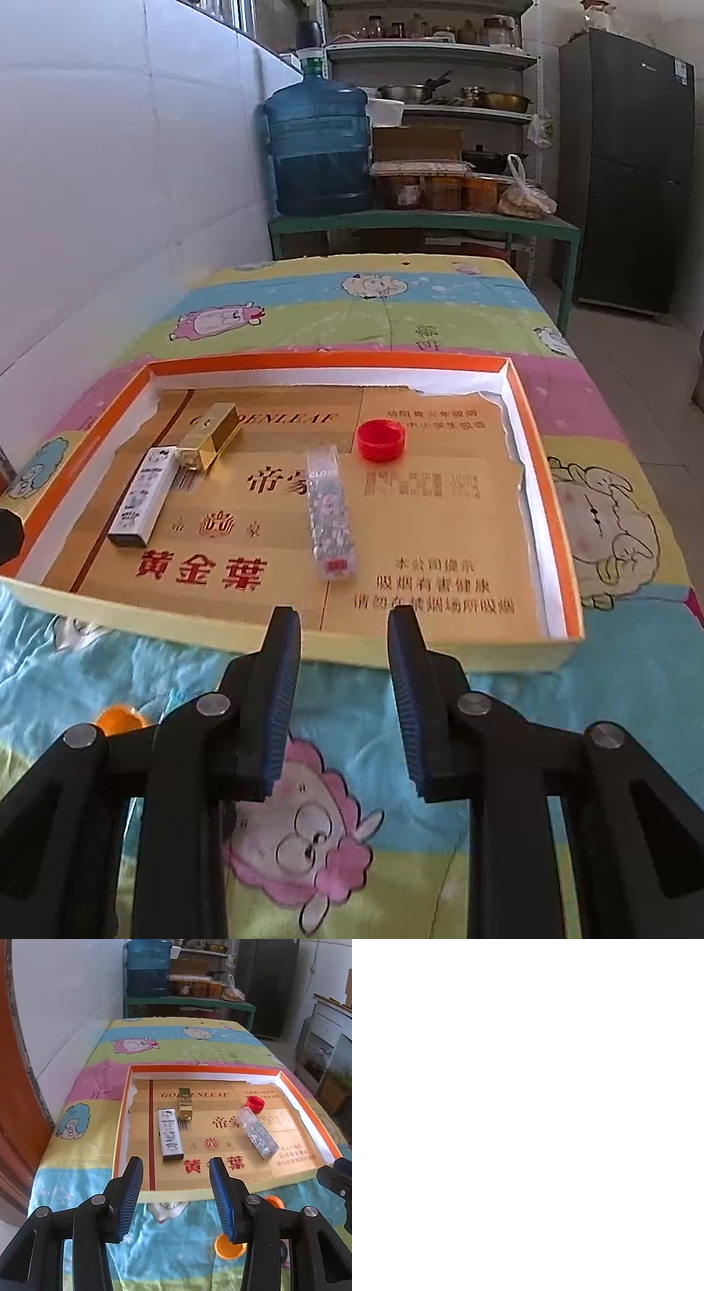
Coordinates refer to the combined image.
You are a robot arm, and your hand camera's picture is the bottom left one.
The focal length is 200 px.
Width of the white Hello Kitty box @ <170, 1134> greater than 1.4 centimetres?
Yes.
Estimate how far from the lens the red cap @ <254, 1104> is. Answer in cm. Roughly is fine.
31 centimetres.
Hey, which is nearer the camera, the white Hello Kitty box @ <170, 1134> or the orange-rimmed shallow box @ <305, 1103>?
The white Hello Kitty box.
